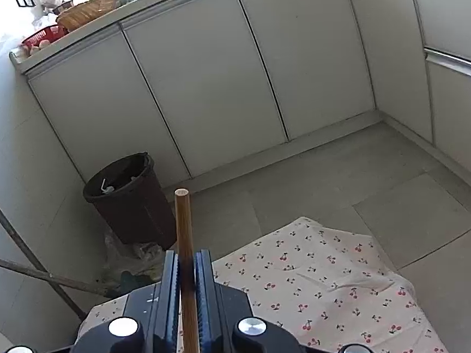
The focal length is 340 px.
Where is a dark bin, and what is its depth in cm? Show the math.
Position in the image: (134, 209)
Edges: (104, 219), (164, 195)
Apparent span = √((164 - 104)² + (219 - 195)²) = 65 px
True span ≈ 21.5 cm
Distance from the camera = focal length × true span / apparent span = 340 × 21.5 / 65 = 112.5 cm
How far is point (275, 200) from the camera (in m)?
1.140
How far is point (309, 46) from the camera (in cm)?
107.1
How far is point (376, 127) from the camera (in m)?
1.236
